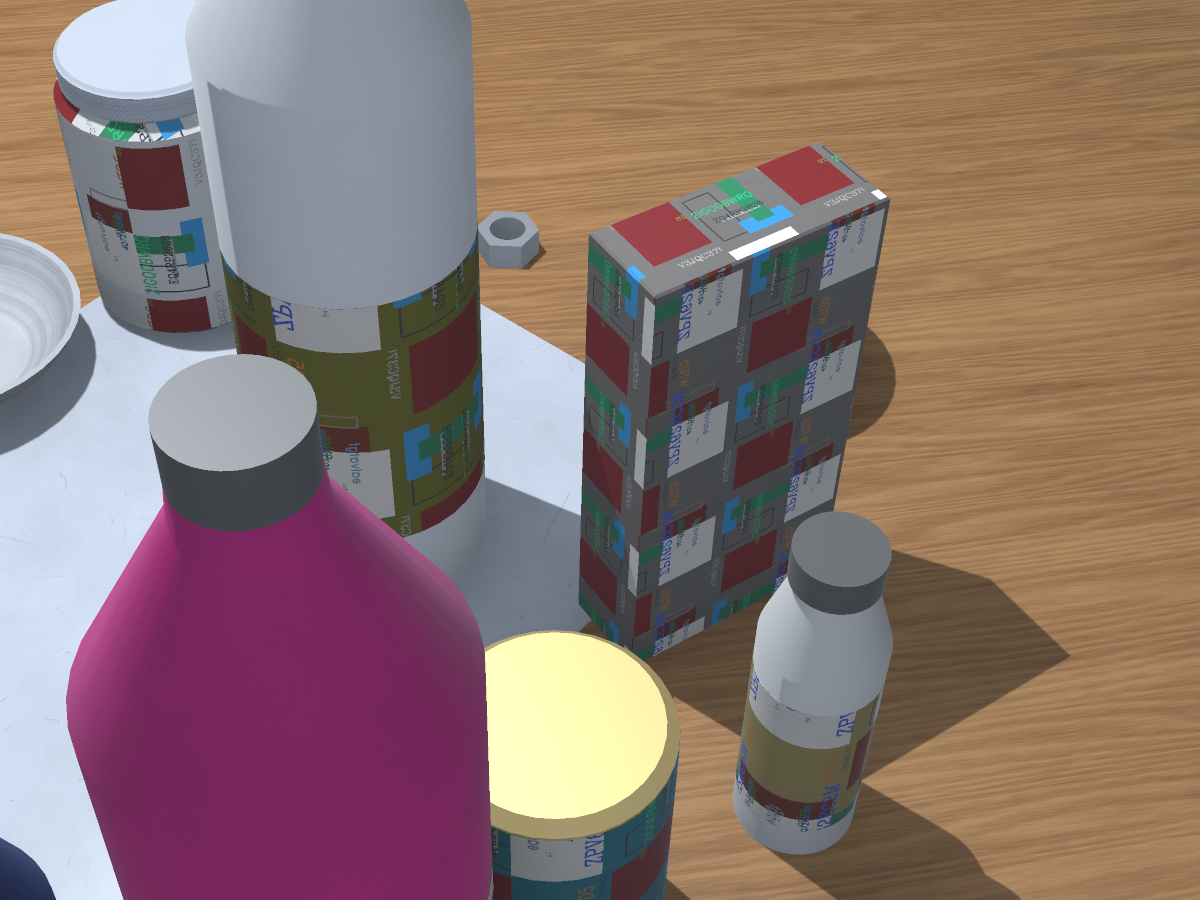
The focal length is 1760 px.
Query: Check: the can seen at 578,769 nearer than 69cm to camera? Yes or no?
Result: yes
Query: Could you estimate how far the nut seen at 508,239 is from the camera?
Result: 84.1cm
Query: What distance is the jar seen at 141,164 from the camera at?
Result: 71.3cm
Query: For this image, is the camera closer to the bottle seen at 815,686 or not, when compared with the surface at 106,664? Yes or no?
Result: no
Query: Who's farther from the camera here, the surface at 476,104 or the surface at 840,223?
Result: the surface at 476,104
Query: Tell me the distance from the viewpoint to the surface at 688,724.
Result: 64.9cm
